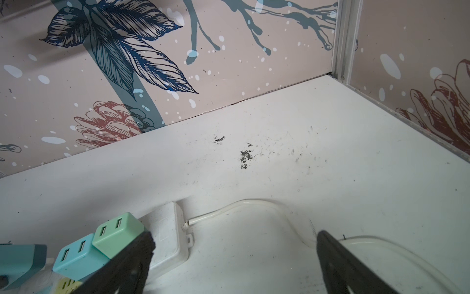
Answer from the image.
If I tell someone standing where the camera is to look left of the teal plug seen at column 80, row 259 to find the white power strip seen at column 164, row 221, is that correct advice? no
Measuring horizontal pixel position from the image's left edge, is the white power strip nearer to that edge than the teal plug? no
